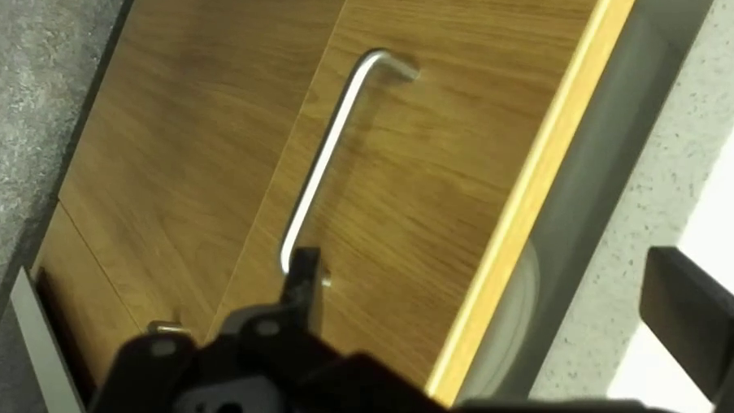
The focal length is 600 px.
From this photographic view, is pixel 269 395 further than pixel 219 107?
No

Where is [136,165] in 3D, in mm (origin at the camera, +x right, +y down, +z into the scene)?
(-256, -46, 660)

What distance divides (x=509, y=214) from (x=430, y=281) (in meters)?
0.041

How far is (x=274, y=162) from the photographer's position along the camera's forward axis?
18.28 inches

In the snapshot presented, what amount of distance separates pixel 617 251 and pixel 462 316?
82mm

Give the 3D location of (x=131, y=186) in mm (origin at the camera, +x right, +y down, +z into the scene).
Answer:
(-259, -22, 652)

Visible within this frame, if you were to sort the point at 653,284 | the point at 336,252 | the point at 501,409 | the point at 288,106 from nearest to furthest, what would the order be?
the point at 501,409, the point at 653,284, the point at 336,252, the point at 288,106

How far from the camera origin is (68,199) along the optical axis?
2.572 feet

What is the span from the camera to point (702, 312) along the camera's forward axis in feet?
0.430

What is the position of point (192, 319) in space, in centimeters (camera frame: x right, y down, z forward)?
(-14.3, 9.2, 48.9)

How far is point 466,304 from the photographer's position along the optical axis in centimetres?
22.3

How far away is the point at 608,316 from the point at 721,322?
129mm

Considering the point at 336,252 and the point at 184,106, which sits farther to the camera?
the point at 184,106

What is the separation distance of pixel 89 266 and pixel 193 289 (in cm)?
24.1

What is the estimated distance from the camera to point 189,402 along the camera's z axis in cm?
10.6

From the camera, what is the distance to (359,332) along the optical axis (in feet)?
0.838

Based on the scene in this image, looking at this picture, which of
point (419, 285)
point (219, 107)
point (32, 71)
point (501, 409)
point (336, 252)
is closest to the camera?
point (501, 409)

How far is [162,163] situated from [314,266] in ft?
1.695

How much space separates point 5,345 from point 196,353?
2.737 ft

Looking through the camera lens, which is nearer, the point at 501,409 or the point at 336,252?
the point at 501,409

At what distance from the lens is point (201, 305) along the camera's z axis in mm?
482

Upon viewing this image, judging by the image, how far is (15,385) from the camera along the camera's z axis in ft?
2.384

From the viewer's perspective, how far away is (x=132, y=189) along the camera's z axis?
65.1 centimetres
